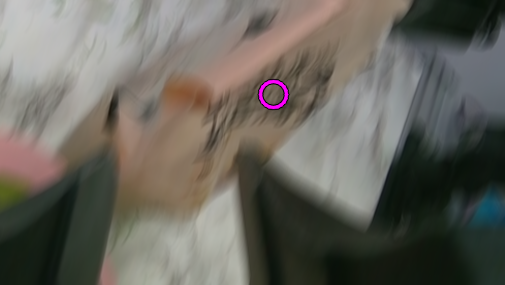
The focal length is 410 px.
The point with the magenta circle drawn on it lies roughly 125 mm from the fingertips.
